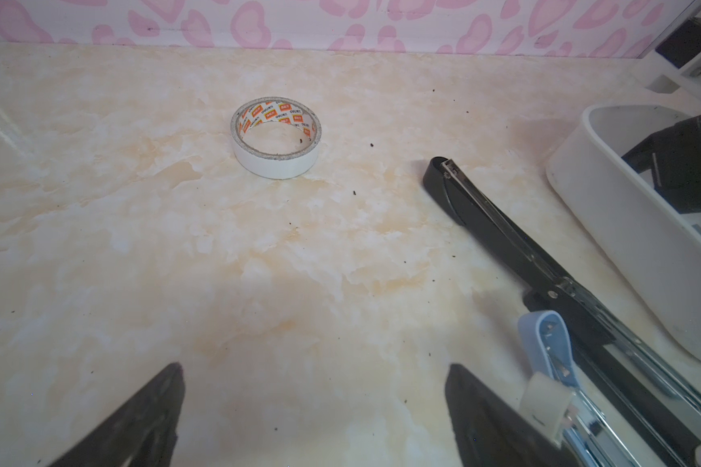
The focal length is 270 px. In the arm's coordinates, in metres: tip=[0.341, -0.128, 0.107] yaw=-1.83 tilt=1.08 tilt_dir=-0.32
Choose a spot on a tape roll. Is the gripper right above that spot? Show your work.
Tape roll: pixel (269, 109)
Spot straight below the gripper: (292, 402)
Gap right in the image: about -0.035 m
Gap up in the image: about 0.258 m
Image right, in the arm's axes = (cos(yaw), sin(yaw)) = (cos(-1.83), sin(-1.83)) = (-0.256, -0.967)
Image up, in the arm's axes = (-sin(yaw), cos(yaw)) = (0.967, -0.256)
Move = gap right * image right + gap up * image up = -0.035 * (-0.256, -0.967) + 0.258 * (0.967, -0.256) = (0.258, -0.032) m
New position = tip + move = (0.341, -0.128) + (0.258, -0.032) = (0.599, -0.160) m
Distance to move = sqrt(0.258^2 + (-0.032)^2) = 0.260 m
Lined up (within 0.02 m)? 0.260 >= 0.02, so no
